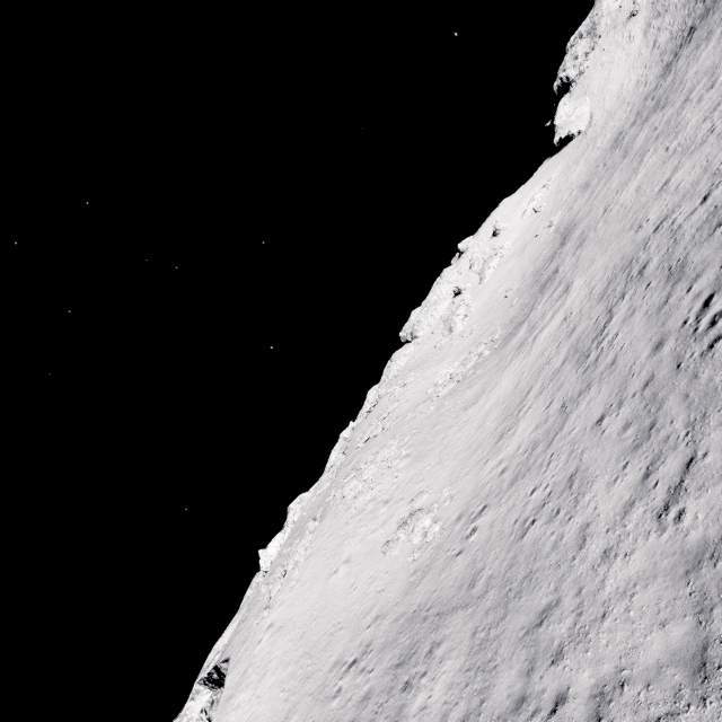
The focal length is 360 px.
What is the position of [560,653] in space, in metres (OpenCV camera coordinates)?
(4.45, 6.54, 8.07)

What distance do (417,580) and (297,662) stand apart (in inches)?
395

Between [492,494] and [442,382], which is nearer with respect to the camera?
[492,494]

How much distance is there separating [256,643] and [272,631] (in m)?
2.13

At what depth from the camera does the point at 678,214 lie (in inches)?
699

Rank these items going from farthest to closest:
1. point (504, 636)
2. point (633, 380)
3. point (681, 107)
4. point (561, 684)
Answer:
point (681, 107) > point (633, 380) > point (504, 636) > point (561, 684)

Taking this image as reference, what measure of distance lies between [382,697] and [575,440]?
11474mm

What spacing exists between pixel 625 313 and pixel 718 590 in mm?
13049

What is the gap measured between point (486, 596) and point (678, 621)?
6536 mm

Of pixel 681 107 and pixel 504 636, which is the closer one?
pixel 504 636

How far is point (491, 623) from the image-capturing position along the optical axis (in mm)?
10844

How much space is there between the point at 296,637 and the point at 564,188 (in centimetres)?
7443

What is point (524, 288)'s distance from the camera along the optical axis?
46.0 m

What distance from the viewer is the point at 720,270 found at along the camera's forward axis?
464 inches

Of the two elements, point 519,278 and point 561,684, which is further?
point 519,278

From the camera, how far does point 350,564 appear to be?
23.7m

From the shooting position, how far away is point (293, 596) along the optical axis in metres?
27.3

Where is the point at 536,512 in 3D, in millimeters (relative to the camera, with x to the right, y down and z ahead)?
(6101, 5277, 12555)

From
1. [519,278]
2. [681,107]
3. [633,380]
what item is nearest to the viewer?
[633,380]

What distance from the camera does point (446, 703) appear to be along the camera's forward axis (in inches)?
400

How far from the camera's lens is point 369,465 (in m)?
32.9

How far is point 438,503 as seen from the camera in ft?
67.5

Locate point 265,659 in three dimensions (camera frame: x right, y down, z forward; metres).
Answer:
(-6.33, 19.81, 23.97)
